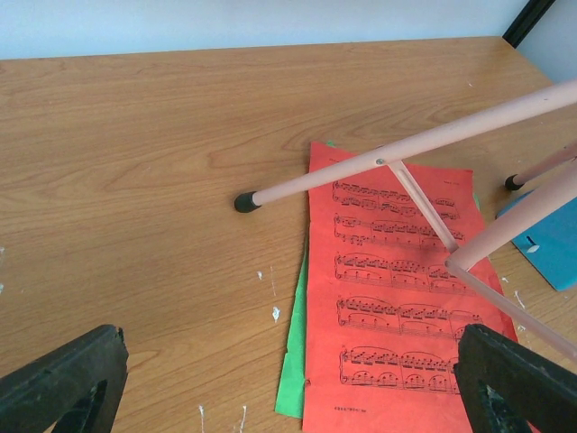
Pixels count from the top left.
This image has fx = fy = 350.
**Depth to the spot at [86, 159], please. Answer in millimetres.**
Its depth is about 352 mm.

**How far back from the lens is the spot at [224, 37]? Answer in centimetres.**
49.7 cm.

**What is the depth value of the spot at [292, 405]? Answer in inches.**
Close to 10.7 in.

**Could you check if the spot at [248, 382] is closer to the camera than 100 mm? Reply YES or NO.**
NO

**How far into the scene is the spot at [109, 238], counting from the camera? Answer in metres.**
Looks like 0.313 m.

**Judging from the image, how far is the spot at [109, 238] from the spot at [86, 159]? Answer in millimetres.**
Roughly 97 mm.

